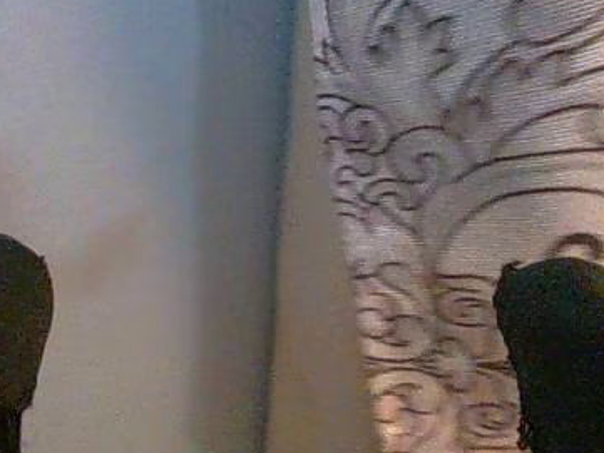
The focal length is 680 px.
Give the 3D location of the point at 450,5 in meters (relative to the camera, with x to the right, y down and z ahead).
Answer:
(0.038, -0.057, 0.179)

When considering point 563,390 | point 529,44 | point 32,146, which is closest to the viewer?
point 563,390

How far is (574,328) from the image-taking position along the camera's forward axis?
9.0 centimetres

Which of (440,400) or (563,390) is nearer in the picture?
(563,390)

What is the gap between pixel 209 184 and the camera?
0.411 m

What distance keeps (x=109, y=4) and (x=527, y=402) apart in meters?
0.278

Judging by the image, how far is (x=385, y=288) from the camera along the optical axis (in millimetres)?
220

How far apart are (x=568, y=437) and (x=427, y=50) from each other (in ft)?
0.398

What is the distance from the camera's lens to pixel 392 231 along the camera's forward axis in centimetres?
21.5

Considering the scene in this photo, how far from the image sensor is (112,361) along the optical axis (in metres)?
0.475

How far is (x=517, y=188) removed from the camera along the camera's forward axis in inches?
7.78

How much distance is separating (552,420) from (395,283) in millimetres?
129

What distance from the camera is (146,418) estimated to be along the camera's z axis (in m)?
0.536

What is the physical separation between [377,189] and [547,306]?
0.115 meters

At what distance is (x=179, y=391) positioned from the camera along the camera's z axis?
533 mm

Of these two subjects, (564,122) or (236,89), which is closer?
(564,122)

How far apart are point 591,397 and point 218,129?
12.68 inches

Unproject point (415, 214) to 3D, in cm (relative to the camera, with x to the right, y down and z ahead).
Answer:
(3.3, -0.3, 20.3)

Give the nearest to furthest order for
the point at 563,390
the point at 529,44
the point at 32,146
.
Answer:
the point at 563,390, the point at 529,44, the point at 32,146

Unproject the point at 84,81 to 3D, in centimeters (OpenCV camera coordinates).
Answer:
(-10.9, -7.3, 33.2)

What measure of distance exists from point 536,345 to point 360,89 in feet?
0.392

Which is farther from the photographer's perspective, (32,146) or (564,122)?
(32,146)

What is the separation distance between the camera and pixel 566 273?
0.327 feet
